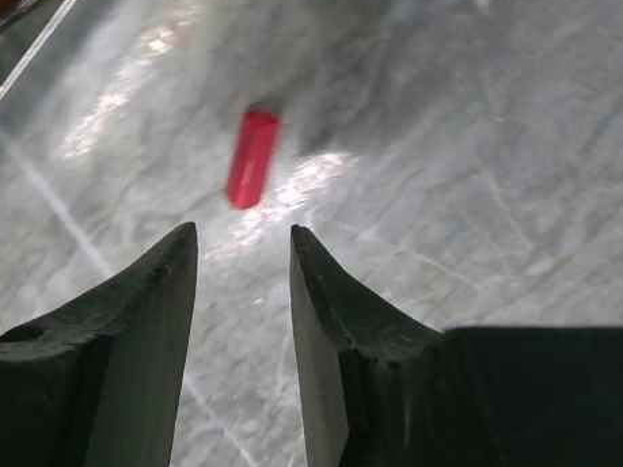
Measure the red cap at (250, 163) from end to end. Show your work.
Real span ≈ 3.3 cm
Edges: (241, 209), (263, 109)
Apparent span = √((263 - 241)² + (209 - 109)²) = 102 px
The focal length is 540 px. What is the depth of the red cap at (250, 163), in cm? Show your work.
Depth = focal length × real span / apparent span = 540 × 3.3 / 102 = 17.5 cm
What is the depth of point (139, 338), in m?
0.086
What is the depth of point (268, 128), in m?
0.163
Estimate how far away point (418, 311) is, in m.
0.198
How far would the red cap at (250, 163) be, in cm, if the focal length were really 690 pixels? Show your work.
Depth = focal length × real span / apparent span = 690 × 3.3 / 102 = 22.3 cm
